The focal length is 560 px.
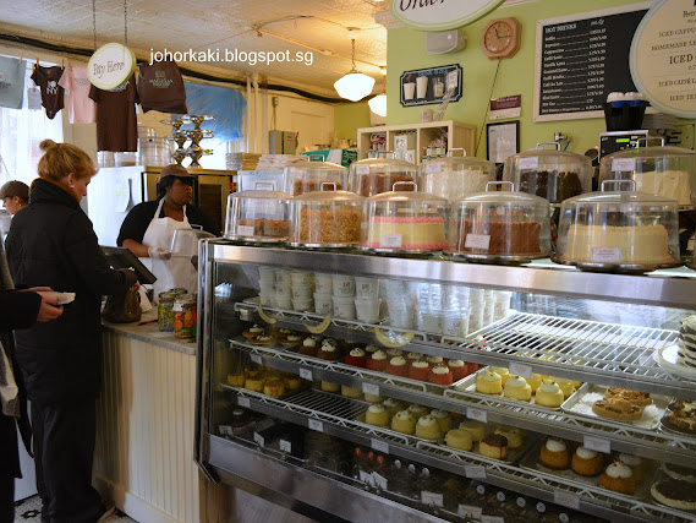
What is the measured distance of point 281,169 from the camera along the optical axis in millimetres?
4768

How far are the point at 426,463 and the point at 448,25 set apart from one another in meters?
1.68

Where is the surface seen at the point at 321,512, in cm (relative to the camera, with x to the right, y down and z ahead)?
(-11, 101, 224)

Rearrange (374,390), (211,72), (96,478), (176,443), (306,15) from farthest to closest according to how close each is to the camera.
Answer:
(211,72), (306,15), (96,478), (176,443), (374,390)

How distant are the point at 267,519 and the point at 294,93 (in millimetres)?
8271

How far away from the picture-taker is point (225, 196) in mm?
6872

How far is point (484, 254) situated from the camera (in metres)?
1.77

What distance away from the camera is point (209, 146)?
348 inches

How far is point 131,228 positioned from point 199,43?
143 inches

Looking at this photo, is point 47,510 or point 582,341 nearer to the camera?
point 582,341

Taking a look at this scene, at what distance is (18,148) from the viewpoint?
6646mm

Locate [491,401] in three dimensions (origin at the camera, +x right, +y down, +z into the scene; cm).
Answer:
(49, 48, 192)

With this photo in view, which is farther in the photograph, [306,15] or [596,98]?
[306,15]

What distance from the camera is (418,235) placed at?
1.98 meters

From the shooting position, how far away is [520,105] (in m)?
4.90

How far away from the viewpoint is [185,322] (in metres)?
2.86

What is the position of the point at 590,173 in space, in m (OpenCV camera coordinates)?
(0.97, -0.35, 2.23)

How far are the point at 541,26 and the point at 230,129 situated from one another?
5.47 m

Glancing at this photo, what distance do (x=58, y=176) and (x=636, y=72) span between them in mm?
4083

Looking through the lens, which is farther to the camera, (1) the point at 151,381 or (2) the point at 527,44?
(2) the point at 527,44

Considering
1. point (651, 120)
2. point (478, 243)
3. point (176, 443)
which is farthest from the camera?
point (651, 120)

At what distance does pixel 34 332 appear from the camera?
286cm

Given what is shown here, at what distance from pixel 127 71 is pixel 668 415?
424 cm
